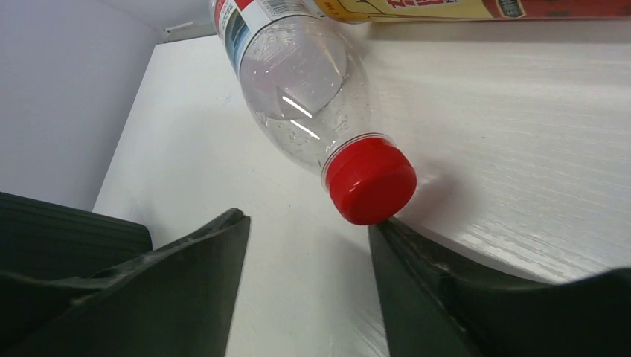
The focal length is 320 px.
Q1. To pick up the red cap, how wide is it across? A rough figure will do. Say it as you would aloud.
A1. three centimetres

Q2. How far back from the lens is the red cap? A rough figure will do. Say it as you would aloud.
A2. ten centimetres

